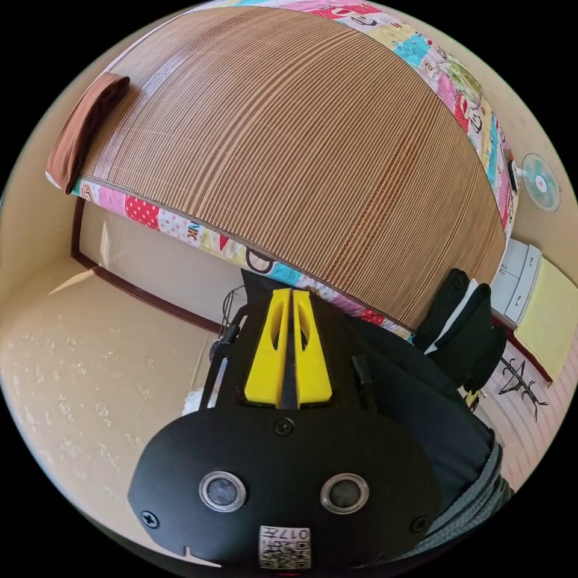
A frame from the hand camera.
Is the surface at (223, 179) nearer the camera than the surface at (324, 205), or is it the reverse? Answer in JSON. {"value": "surface at (223, 179)"}
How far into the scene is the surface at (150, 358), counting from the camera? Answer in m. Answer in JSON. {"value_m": 0.615}
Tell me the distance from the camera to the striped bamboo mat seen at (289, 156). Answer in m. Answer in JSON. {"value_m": 0.243}
